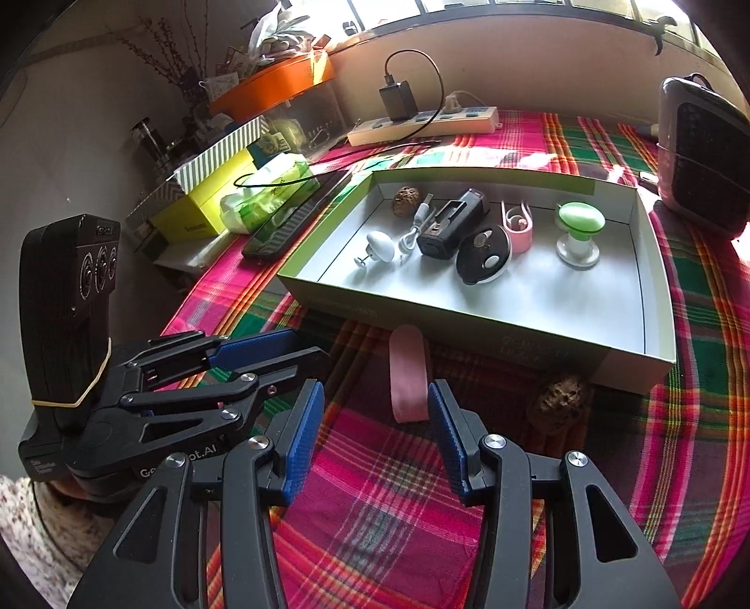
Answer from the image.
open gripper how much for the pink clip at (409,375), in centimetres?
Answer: 2.0 centimetres
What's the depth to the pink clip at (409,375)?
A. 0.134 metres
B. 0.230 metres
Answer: A.
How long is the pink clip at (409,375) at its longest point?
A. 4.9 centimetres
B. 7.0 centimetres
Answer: A.
